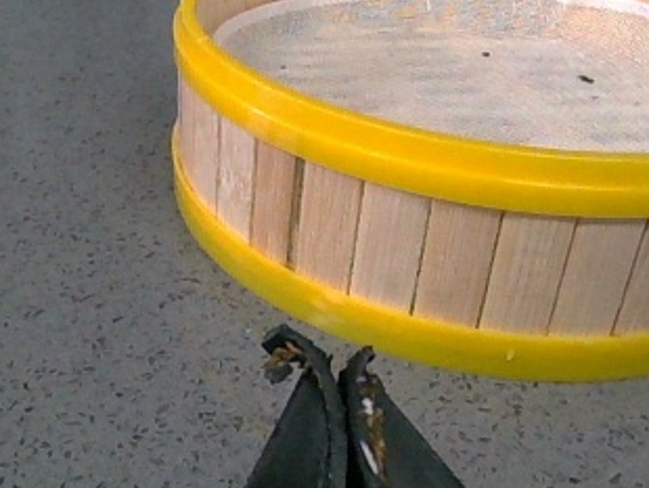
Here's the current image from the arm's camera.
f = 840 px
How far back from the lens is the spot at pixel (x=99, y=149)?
31.6 cm
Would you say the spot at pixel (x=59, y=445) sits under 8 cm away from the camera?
no
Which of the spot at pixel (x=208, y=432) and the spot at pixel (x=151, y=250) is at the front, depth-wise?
the spot at pixel (x=208, y=432)
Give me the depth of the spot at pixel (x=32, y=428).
19.7 cm
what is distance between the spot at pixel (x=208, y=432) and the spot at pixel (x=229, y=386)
1.8 cm
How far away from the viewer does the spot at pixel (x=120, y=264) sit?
25.6 cm
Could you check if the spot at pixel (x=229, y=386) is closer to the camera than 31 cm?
yes
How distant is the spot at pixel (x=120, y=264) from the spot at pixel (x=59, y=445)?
7.5 cm
